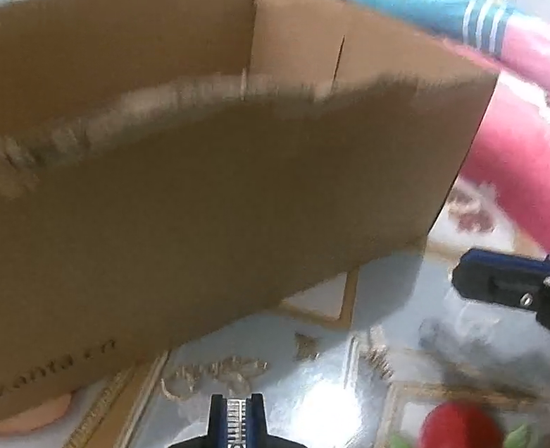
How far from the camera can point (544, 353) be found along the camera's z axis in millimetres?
206

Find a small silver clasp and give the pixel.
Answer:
(234, 428)

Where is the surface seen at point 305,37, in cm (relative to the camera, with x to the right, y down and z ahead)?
(2.5, -14.1, 30.3)

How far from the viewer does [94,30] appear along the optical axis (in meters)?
0.268

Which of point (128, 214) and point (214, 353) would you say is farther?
point (214, 353)

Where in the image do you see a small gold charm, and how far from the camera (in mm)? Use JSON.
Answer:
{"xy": [308, 347], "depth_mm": 183}

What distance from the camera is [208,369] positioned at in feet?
0.544

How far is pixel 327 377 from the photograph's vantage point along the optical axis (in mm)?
172

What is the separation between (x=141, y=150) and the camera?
0.104 m

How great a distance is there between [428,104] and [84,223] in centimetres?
14.0

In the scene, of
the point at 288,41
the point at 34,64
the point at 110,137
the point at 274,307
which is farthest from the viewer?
the point at 288,41

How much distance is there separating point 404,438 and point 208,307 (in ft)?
0.318

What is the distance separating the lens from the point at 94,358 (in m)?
0.143

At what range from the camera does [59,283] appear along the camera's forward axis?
4.43 inches

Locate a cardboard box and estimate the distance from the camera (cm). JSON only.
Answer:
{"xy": [93, 248], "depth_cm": 11.4}

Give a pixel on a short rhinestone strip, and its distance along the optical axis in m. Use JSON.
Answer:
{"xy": [378, 358], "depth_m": 0.185}

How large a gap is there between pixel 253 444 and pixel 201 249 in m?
0.070

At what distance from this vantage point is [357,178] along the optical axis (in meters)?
0.172

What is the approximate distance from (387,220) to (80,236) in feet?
0.499

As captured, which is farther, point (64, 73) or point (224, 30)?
point (224, 30)

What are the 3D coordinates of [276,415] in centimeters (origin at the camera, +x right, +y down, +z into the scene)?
(0.1, 7.3, 15.5)
